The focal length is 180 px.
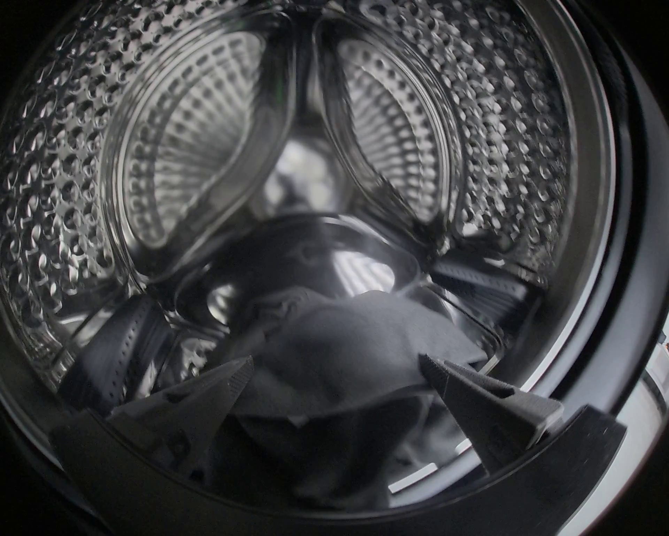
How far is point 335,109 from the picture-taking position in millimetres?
144

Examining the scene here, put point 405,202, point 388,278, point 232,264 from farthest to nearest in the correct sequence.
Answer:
1. point 388,278
2. point 405,202
3. point 232,264

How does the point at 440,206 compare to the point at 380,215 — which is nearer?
the point at 380,215

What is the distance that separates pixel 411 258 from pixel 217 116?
0.307m

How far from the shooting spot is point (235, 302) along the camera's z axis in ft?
0.687

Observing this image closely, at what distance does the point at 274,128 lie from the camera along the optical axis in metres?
0.137

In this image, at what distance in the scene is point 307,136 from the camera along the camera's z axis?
14.7 centimetres

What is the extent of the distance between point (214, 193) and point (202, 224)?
3.6 cm

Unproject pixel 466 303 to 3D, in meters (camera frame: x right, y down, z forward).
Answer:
(0.186, 0.049, 0.214)

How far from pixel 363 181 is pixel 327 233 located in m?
0.068

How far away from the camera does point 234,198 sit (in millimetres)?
154

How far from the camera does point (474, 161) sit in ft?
0.618

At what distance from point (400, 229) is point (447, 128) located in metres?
0.170

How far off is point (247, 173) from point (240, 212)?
0.038m

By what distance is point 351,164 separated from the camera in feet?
0.554

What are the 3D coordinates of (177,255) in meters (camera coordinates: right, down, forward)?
(-0.176, -0.013, 0.167)

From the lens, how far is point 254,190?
6.07 inches

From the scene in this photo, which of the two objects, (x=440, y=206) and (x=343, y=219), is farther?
(x=440, y=206)

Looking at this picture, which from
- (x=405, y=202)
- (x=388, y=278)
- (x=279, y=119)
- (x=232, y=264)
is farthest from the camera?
(x=388, y=278)

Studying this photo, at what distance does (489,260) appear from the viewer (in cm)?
19.3

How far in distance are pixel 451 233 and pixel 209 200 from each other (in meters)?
0.338

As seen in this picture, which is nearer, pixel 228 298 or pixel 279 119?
pixel 279 119

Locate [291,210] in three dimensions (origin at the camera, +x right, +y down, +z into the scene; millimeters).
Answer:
(-41, -56, 173)
